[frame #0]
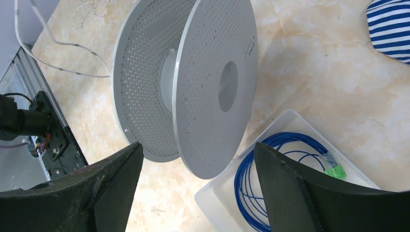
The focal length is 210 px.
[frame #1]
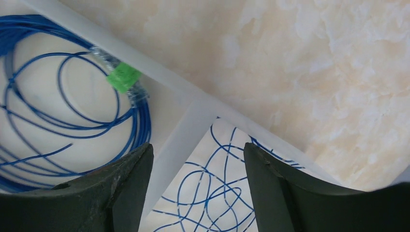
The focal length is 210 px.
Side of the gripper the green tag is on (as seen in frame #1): left
